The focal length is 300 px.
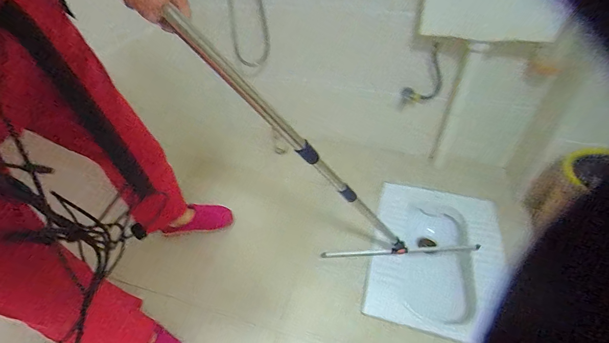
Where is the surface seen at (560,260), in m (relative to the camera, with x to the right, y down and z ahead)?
(0.779, 0.270, 0.916)

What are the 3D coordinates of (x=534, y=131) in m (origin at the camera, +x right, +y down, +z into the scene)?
(0.812, -0.140, 1.063)

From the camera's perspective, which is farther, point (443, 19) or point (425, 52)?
point (425, 52)

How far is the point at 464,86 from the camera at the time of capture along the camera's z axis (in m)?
1.090

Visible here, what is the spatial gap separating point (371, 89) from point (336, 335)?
0.917m

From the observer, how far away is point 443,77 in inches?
41.91

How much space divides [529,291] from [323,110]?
0.969 metres

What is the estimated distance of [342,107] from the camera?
52.22 inches

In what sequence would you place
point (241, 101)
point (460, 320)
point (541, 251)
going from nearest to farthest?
point (460, 320), point (541, 251), point (241, 101)

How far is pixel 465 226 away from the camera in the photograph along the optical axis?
1.109 meters

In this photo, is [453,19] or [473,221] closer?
[453,19]

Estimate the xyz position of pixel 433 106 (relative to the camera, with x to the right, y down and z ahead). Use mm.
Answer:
(502, -252, 1170)

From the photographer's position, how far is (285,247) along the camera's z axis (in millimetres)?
1060

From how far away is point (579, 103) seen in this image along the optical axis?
0.938 meters

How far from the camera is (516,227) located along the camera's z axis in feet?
3.385

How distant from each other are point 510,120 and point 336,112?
0.659m

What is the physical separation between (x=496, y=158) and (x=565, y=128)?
9.02 inches

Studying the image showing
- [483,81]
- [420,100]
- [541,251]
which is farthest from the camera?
[420,100]

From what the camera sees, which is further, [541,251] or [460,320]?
[541,251]

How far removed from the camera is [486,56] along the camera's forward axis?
3.226ft

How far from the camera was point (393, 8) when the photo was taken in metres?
0.992

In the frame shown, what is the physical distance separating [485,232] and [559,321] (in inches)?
12.19

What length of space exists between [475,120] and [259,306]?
1.026m
